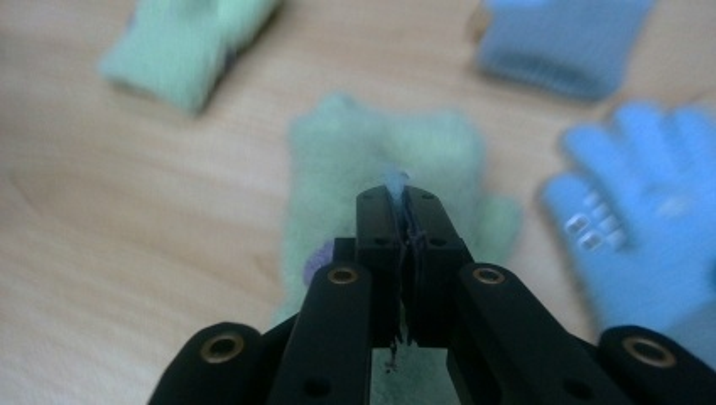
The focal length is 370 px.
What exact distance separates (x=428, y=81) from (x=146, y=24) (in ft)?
0.47

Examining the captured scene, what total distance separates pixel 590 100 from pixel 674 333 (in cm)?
9.3

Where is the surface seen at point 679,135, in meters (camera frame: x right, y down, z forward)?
(0.123, -0.025, 0.139)

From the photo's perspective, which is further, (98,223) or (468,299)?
(98,223)

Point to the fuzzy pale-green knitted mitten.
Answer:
[384, 161]

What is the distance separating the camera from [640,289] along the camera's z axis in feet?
0.38

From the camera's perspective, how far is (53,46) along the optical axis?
0.678 feet

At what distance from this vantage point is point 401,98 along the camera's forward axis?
6.65 inches

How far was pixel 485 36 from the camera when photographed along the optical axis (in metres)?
0.16

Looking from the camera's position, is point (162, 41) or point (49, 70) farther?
point (49, 70)

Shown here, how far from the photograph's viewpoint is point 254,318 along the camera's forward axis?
130mm

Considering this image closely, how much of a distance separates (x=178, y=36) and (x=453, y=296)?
17.5 cm

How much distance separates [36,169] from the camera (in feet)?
0.55

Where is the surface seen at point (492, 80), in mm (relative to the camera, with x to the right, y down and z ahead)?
(62, -56, 169)

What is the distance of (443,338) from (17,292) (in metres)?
0.17

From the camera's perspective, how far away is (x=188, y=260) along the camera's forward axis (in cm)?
14.2

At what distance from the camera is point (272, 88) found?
0.18 meters

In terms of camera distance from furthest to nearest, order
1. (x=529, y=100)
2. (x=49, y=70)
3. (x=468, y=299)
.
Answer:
(x=49, y=70) > (x=529, y=100) > (x=468, y=299)
